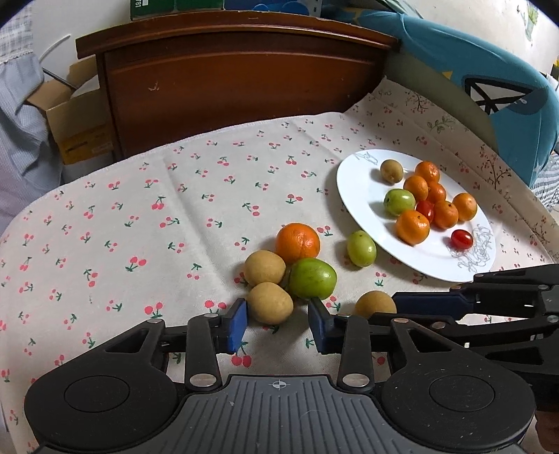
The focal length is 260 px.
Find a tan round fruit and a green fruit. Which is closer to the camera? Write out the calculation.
Tan round fruit: pixel (270, 305), depth ≈ 15.2 cm
Green fruit: pixel (362, 248), depth ≈ 19.6 cm
Comparison: 15.2 < 19.6
Answer: tan round fruit
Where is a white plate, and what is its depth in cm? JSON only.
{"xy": [362, 186], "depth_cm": 26.7}
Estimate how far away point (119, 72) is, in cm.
22.9
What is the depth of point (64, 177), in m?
0.390
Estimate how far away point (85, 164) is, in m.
0.394
